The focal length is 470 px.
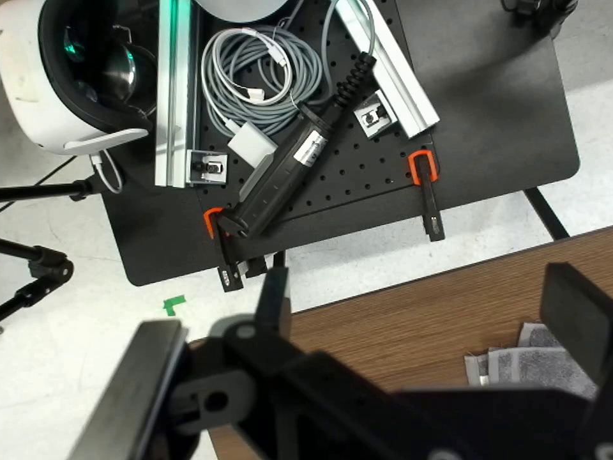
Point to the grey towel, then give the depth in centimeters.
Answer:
(544, 367), 56.3 centimeters

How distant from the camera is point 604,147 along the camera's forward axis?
117.5cm

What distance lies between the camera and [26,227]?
153.9 cm

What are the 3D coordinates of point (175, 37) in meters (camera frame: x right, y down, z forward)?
(-0.155, -0.230, 0.575)

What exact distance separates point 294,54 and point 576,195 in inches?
39.02

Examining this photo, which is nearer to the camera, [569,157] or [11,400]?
[569,157]

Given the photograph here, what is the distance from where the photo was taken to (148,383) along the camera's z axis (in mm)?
96

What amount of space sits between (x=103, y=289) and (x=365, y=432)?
1.58 meters

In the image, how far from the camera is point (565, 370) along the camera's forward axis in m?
0.56

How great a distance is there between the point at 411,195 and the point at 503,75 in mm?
178

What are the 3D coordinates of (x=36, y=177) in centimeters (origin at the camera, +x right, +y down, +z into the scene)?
(-82.8, -16.3, 151.5)

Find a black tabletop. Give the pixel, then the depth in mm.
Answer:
(499, 122), 549 mm

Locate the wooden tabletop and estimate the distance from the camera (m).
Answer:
(378,332), 0.620 m

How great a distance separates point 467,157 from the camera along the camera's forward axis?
1.844 feet

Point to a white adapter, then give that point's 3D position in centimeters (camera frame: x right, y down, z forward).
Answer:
(253, 144), at (-6.4, -10.3, 57.5)

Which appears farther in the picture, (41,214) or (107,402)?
(41,214)

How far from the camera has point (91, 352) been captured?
1.55m

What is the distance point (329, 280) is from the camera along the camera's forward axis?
136.5cm

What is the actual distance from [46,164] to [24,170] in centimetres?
7.9

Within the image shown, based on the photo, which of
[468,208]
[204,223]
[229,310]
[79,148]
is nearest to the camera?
[79,148]

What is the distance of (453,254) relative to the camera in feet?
4.19
